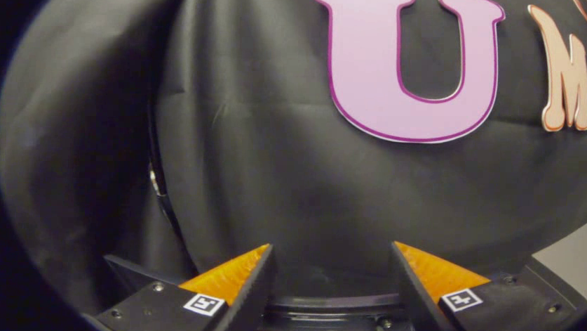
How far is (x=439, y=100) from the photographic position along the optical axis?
260 millimetres

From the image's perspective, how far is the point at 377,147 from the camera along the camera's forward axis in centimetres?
30.7

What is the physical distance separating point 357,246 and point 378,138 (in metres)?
0.213

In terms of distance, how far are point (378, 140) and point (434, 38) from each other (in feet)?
0.643

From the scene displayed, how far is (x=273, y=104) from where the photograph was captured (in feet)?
1.054

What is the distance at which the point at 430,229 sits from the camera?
1.064 feet

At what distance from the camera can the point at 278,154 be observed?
0.341 meters

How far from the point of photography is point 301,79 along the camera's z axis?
30.3 cm

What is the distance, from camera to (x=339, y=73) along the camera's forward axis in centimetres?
28.8

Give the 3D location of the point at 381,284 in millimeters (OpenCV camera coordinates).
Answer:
(161, 278, 380)

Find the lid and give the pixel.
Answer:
(332,330)

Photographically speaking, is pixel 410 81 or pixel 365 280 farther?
pixel 365 280

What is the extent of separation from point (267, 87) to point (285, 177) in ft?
0.508

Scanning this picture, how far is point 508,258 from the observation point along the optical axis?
0.305 metres

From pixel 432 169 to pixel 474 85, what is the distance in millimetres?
162

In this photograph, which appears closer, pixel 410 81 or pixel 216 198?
pixel 410 81

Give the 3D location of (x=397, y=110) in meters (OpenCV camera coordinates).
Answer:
(0.140, -0.086, 0.282)

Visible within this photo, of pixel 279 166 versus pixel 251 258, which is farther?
pixel 279 166
